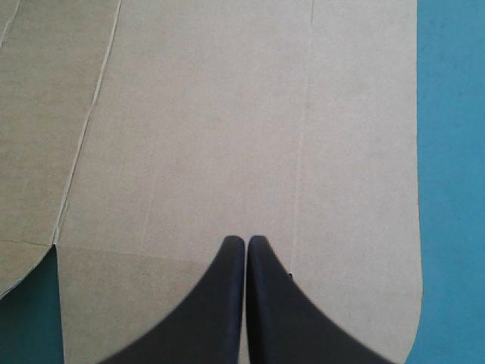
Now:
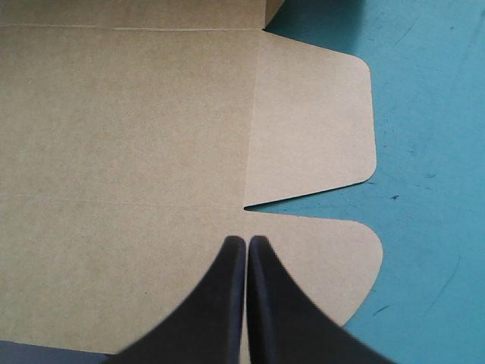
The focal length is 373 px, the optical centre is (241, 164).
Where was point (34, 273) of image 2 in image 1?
out of view
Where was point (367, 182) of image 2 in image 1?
hidden
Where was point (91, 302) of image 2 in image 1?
out of view
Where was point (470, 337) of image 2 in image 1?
out of view
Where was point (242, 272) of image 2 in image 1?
on the gripper
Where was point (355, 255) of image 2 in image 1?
hidden
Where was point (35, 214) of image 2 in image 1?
out of view
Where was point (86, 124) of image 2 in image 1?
out of view
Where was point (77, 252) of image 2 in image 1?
out of view
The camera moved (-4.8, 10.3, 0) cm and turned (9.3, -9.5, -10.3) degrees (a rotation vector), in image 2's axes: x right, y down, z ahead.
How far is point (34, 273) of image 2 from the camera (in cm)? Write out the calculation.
Same point in image 1: out of view, so can't triangulate
Estimated depth ≈ 25.9 cm
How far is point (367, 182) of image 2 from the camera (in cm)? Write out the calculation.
Same point in image 1: hidden, so can't triangulate
Estimated depth ≈ 27.9 cm
